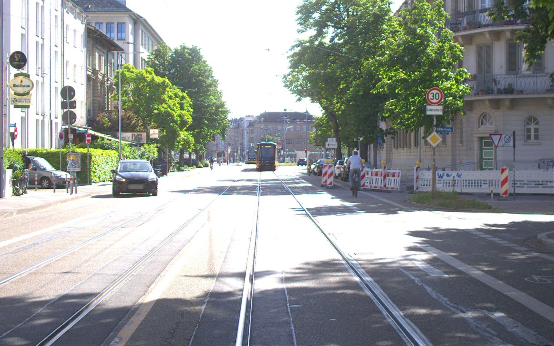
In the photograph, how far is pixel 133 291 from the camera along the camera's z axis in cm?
1132

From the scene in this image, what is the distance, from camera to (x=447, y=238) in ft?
63.8

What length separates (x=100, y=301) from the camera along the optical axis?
419 inches

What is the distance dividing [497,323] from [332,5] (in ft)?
167

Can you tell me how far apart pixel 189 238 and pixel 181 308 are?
870cm

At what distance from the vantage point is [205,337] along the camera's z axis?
27.8 ft

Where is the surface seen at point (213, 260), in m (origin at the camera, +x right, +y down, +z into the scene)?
(-0.92, 1.35, 14.80)

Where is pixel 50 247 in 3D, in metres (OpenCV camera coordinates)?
(-3.82, 1.33, 16.84)

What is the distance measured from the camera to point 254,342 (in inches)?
332

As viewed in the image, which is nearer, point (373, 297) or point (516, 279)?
point (373, 297)

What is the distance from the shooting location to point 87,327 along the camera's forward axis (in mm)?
9024

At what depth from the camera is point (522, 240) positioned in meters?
19.6

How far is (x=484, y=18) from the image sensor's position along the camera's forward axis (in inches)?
1969

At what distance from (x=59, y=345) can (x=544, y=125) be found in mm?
42746

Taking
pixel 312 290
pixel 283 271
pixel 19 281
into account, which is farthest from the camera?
pixel 283 271

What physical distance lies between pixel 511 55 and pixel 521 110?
273 cm

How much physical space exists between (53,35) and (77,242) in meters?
55.4

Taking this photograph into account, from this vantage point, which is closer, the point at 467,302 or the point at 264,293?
the point at 467,302

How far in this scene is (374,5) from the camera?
5669cm

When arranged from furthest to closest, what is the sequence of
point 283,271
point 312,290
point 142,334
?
point 283,271, point 312,290, point 142,334

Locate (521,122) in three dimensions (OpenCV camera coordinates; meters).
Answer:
(12.04, -2.25, 48.25)

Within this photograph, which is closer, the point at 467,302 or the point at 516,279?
the point at 467,302

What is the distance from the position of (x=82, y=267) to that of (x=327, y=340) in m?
6.27
